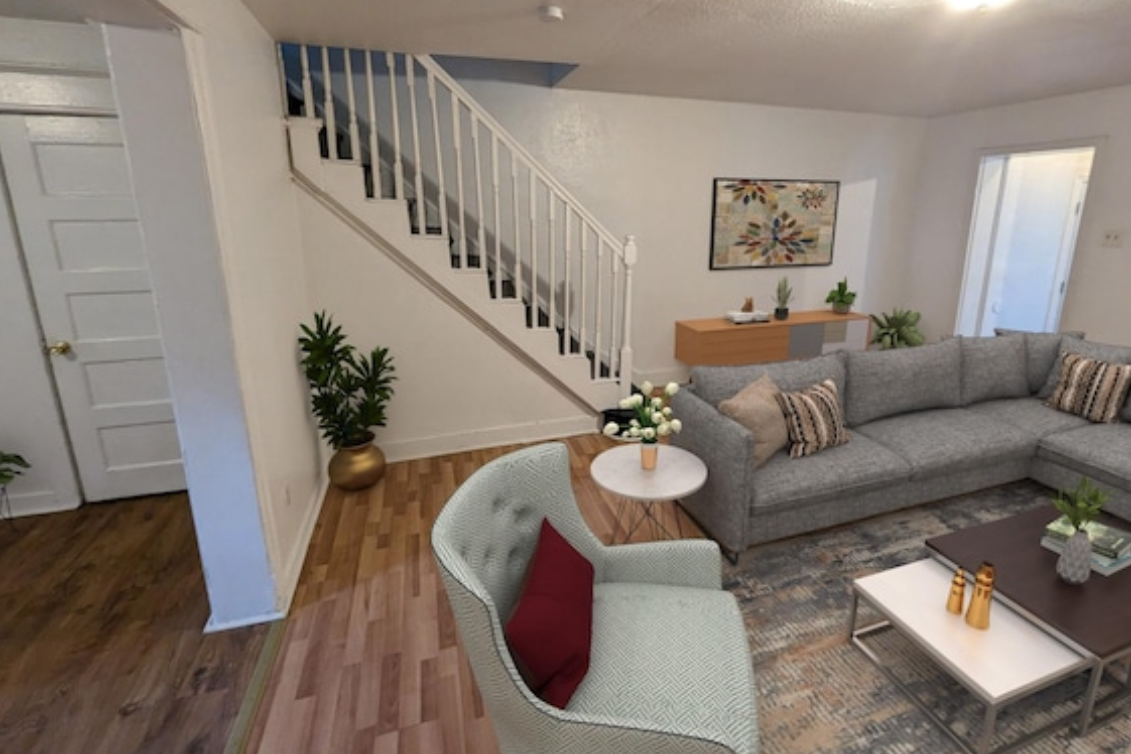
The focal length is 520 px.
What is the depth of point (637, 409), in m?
2.176
